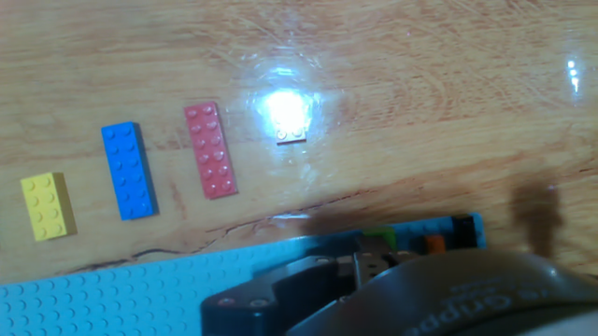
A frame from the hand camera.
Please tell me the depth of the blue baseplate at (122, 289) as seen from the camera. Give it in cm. 22 centimeters
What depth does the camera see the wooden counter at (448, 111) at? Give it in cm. 23 centimeters
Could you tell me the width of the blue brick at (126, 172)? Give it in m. 0.02 meters
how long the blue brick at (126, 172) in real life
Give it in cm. 5 centimeters
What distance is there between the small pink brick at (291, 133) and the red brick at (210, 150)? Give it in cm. 4 centimeters
